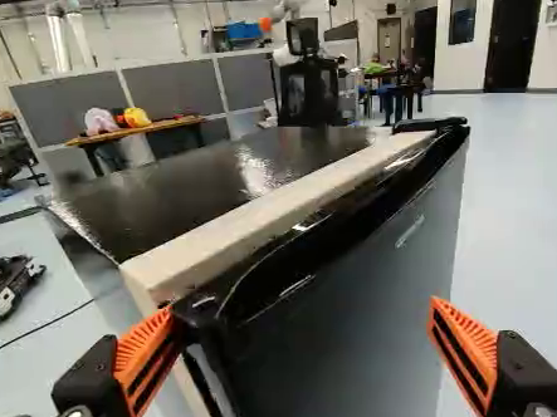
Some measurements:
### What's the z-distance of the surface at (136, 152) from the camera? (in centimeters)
Approx. 300.3 cm.

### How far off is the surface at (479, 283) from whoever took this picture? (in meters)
Approx. 1.189 m.

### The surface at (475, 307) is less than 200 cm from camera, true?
Yes.

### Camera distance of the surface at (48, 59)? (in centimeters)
Approx. 572.2 cm.

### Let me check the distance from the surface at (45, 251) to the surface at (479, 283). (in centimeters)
Approx. 289.3 cm.

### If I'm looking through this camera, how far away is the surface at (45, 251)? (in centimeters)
Approx. 241.2 cm.

